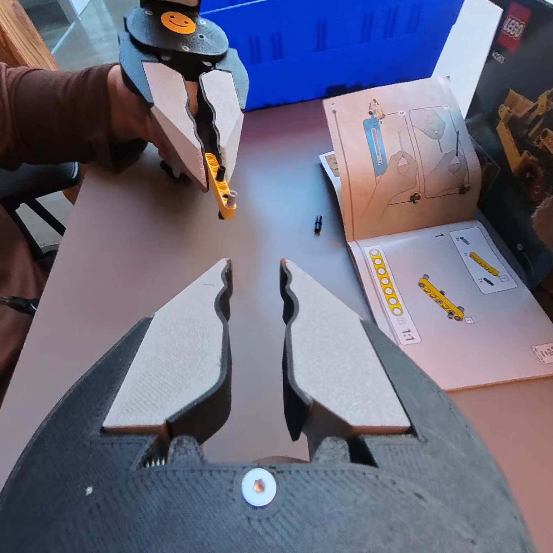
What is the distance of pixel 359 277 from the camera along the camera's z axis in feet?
0.727

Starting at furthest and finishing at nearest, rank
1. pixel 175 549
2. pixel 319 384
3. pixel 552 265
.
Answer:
1. pixel 552 265
2. pixel 319 384
3. pixel 175 549

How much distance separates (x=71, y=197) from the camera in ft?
3.429

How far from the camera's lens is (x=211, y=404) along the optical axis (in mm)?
67

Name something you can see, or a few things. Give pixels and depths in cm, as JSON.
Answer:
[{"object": "loose black pin", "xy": [318, 224], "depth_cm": 25.3}, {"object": "beam", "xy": [223, 193], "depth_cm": 16.9}, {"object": "set box", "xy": [546, 132], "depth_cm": 18.0}, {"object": "blue bin", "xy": [341, 20], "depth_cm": 30.3}]

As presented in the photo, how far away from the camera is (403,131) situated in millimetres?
233

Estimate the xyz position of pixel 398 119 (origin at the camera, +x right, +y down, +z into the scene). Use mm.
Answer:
(92, -119, 235)

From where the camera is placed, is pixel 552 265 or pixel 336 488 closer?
pixel 336 488

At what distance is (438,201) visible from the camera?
0.231 meters

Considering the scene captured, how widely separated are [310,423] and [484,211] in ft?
0.823

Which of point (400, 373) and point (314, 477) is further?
point (400, 373)

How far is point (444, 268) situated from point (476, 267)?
2.1 centimetres

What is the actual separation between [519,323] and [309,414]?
0.188 m

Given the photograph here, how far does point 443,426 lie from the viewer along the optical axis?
0.065 metres

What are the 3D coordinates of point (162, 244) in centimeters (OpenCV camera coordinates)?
(-10.7, -2.9, 26.1)

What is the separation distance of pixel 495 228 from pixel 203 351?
251 mm

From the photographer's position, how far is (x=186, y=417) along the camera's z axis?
0.062m

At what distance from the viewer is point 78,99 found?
0.301 m
